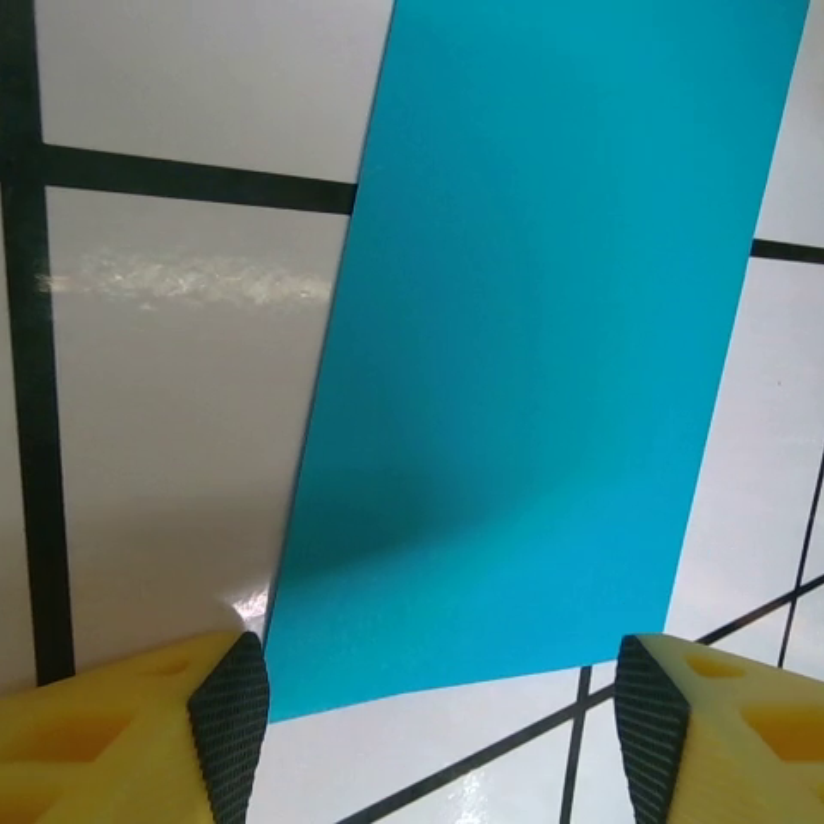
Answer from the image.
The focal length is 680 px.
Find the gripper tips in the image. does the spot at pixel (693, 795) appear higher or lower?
In the image, the spot at pixel (693, 795) appears lower than the gripper tips.
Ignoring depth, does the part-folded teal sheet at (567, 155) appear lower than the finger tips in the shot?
No.
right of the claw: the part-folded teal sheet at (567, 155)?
Yes
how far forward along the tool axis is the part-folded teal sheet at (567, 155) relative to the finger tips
Still 4.7 centimetres.
